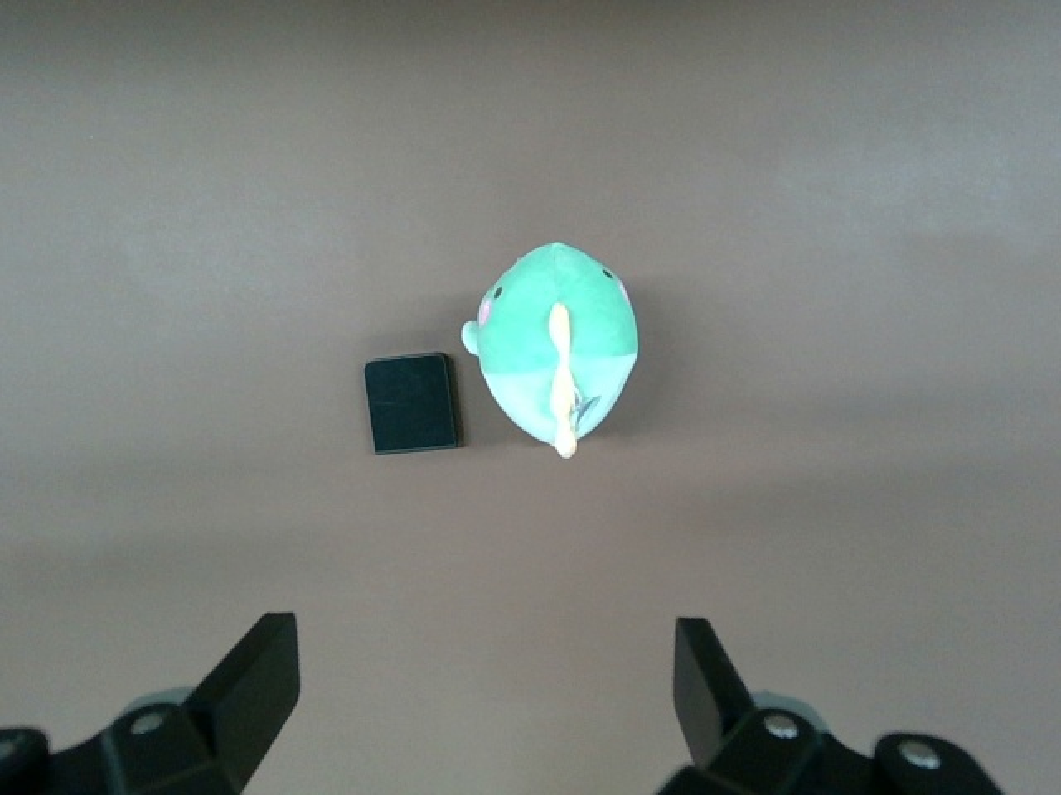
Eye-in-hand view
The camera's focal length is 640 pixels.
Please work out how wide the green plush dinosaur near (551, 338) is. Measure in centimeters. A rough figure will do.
11
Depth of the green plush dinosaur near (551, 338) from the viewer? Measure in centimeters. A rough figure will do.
38
